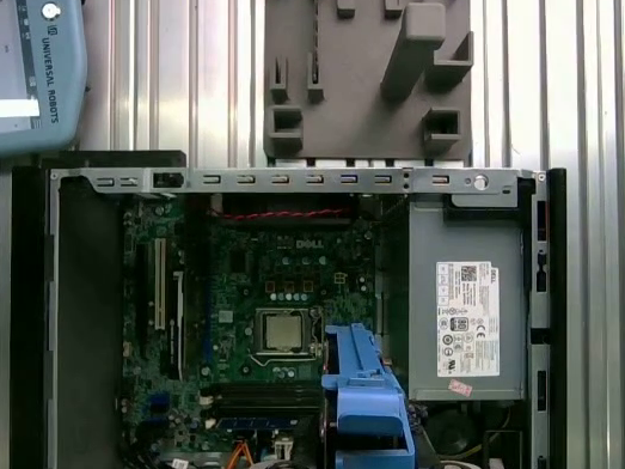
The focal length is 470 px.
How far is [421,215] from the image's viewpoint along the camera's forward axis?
0.317 metres

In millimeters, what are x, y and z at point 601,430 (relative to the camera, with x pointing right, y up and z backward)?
(295, -199, -459)

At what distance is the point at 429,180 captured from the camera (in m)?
0.306

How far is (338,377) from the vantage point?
15.4cm

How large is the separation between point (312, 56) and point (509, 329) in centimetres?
30.3

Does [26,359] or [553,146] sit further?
[553,146]

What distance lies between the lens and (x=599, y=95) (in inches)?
18.70

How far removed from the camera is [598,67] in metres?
0.477

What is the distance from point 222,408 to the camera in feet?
1.449

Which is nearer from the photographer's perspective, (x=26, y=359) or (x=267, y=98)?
(x=26, y=359)

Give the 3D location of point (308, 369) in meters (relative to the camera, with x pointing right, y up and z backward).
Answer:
(-0.003, -0.129, -0.452)

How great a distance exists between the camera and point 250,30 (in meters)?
0.487

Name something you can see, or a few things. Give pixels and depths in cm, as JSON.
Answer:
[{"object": "grey power-supply box", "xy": [466, 305], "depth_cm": 31.3}]

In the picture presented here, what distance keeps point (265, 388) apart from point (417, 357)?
0.623 ft

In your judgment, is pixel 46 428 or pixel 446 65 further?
pixel 446 65

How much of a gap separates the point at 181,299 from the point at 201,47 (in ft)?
0.858

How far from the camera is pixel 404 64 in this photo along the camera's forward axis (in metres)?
0.387

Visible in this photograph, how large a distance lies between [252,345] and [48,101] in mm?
296
